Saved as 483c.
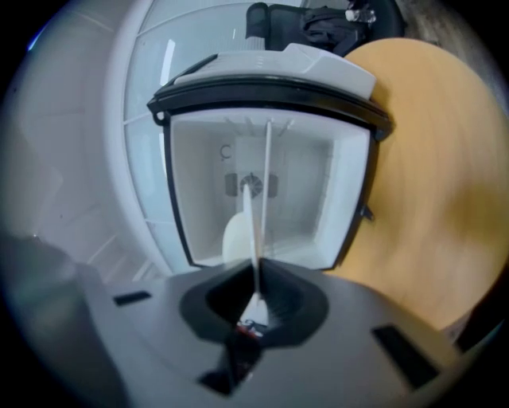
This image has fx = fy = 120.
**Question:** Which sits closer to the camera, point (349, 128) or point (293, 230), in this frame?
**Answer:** Point (349, 128) is nearer the lens.

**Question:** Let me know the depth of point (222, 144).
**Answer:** Estimated at 14.7 inches.

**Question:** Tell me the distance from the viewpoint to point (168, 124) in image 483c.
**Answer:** Close to 7.1 inches.

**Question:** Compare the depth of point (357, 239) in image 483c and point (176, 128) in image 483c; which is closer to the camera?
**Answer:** Point (176, 128) in image 483c, I think.

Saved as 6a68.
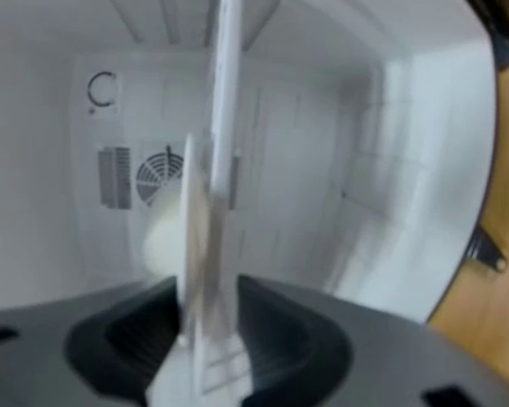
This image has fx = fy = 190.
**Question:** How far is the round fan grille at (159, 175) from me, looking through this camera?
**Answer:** Around 8.5 inches.

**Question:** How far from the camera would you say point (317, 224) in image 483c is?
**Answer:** Somewhere near 15.4 inches.

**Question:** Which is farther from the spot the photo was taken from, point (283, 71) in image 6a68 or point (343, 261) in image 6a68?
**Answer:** Point (343, 261) in image 6a68 is the more distant one.

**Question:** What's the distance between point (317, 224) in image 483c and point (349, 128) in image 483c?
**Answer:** About 12.3 inches.

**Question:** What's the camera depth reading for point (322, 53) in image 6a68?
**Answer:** 7.3 inches.

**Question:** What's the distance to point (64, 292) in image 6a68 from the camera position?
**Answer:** Roughly 6.3 inches from the viewpoint.

